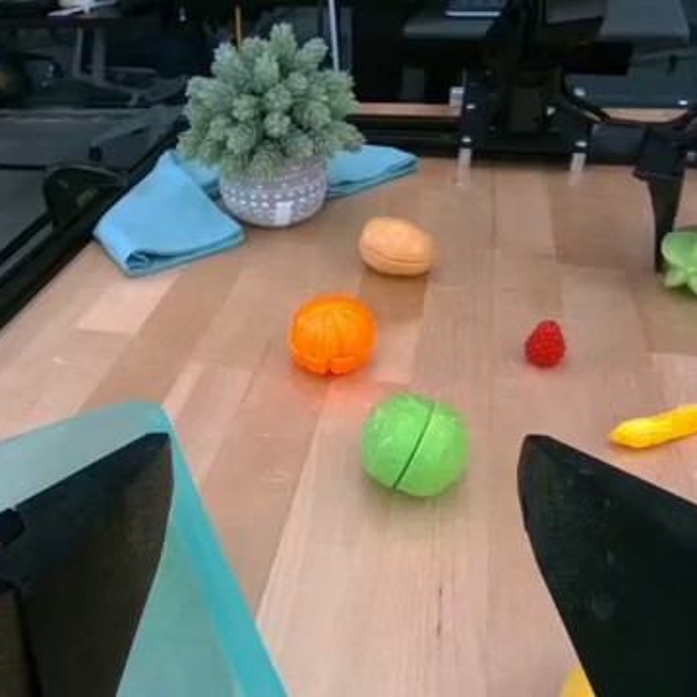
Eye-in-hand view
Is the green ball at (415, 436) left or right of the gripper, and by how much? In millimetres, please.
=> right: 46 mm
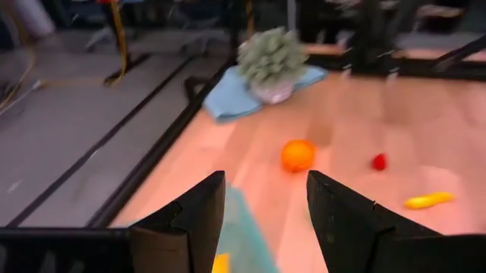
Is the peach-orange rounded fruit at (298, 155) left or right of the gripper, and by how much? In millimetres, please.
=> right: 71 mm
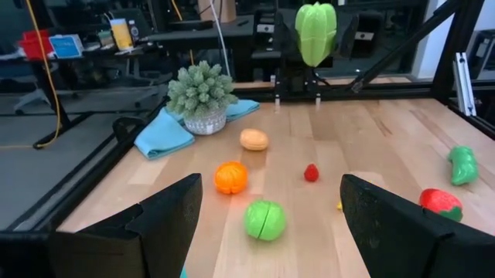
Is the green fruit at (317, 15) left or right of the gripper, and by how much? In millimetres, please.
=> right: 70 mm
